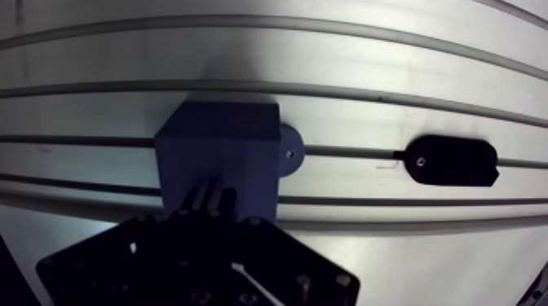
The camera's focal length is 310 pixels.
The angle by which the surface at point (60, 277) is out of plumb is 28°.
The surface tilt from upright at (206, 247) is 7°.
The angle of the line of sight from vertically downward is 26°.
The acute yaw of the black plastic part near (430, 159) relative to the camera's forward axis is 87°.
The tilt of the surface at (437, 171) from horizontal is 14°.
